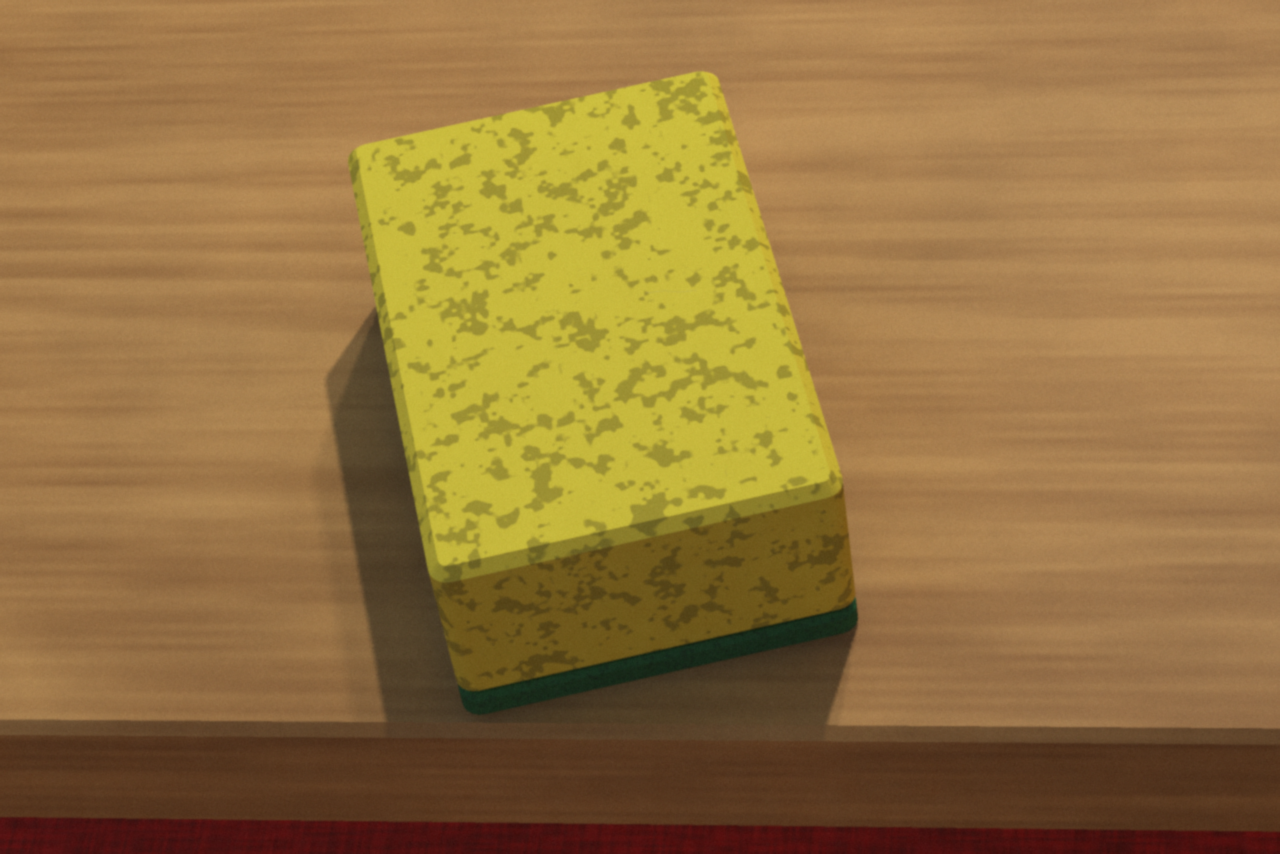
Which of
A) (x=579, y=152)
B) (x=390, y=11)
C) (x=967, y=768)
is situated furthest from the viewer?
(x=390, y=11)

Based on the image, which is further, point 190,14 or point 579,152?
point 190,14

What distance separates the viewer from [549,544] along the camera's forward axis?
591 mm

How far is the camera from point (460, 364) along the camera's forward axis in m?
0.62

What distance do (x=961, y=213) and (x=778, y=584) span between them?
0.372 feet

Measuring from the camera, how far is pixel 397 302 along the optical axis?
2.078 feet

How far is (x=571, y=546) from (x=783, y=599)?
1.68 inches

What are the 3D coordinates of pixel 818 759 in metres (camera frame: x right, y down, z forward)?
(0.031, 0.058, 0.614)

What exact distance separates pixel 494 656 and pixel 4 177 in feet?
0.61

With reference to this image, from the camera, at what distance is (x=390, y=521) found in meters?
0.65

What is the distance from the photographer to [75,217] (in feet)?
2.35

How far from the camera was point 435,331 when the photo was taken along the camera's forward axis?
627 mm

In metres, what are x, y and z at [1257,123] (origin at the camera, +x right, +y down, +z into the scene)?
(0.123, -0.060, 0.695)

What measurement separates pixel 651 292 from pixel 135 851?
3.085 ft

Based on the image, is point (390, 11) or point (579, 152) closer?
point (579, 152)

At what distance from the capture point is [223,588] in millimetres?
646

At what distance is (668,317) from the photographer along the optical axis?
0.62 m

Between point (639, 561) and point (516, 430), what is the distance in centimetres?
3.4

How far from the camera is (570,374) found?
0.62 meters

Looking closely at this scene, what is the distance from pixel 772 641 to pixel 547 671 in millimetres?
40

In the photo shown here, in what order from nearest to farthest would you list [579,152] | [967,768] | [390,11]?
[967,768]
[579,152]
[390,11]

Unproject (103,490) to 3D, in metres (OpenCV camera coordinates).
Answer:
(-0.102, 0.012, 0.666)
